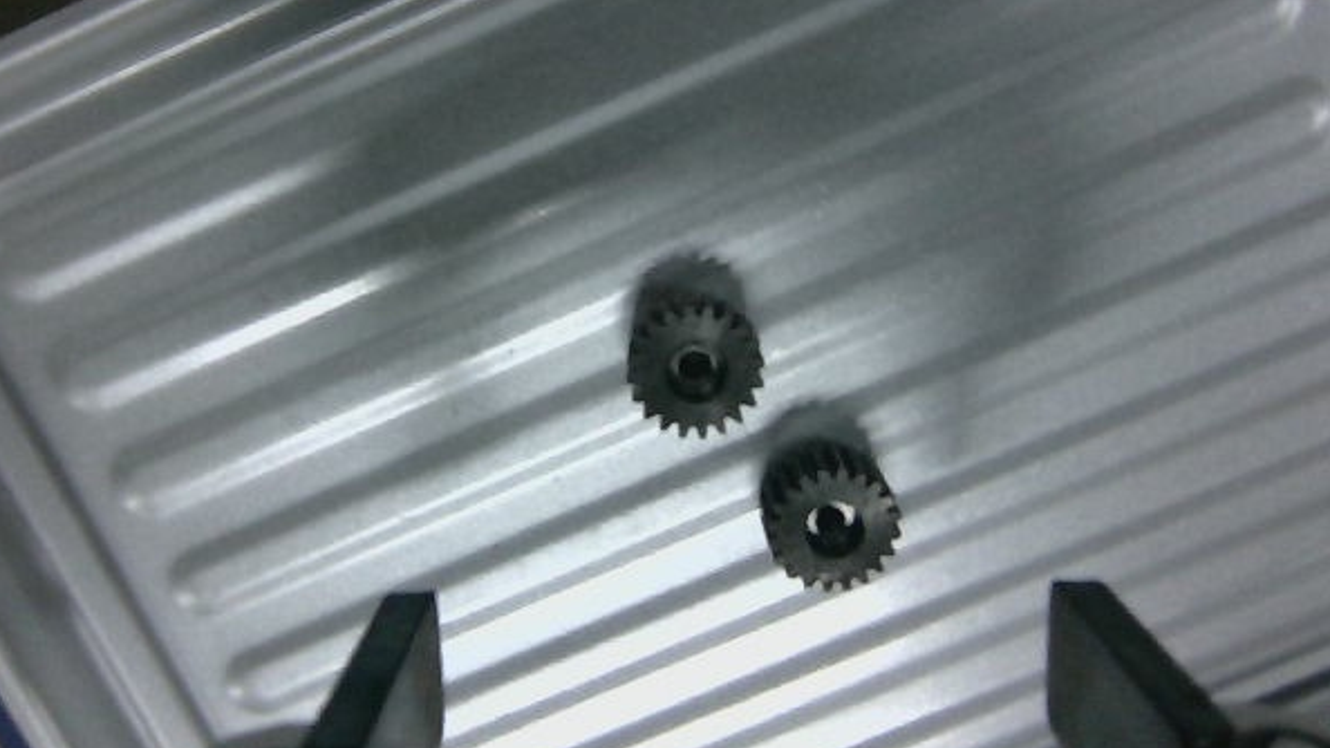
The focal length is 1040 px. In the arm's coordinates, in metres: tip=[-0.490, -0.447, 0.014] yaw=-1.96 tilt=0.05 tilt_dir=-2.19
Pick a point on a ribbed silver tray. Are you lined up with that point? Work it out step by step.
Ribbed silver tray: pixel (948, 39)
Going straight down, the gripper lands at: (724, 562)
Offset right in the image: about 0.037 m
Offset up in the image: about 0.086 m
Image right, in the arm's axes = (cos(yaw), sin(yaw)) = (cos(-1.96), sin(-1.96)) = (-0.379, -0.925)
Image up, in the arm's axes = (-sin(yaw), cos(yaw)) = (0.925, -0.379)
Move = offset right * image right + offset up * image up = 0.037 * (-0.379, -0.925) + 0.086 * (0.925, -0.379) = (0.066, -0.067) m
New position = tip + move = (-0.490, -0.447) + (0.066, -0.067) = (-0.424, -0.514) m
Distance to move = sqrt(0.066^2 + (-0.067)^2) = 0.094 m
Lined up (within 0.02 m)? 0.094 >= 0.02, so no
